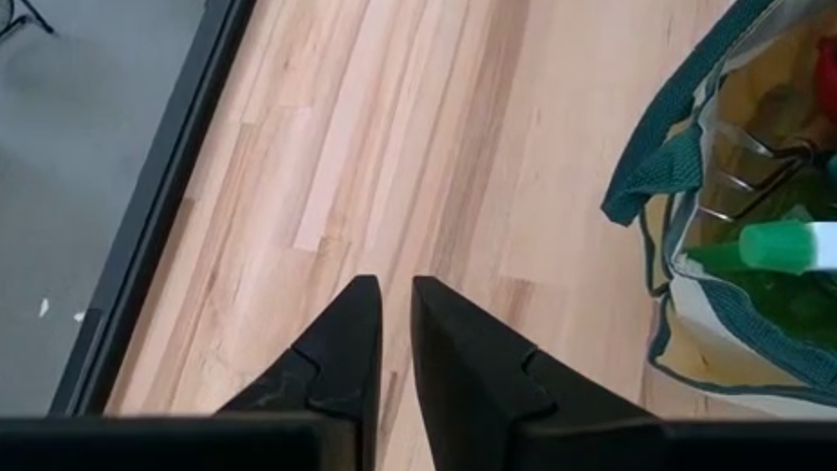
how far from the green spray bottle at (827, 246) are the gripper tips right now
roughly 5.9 in
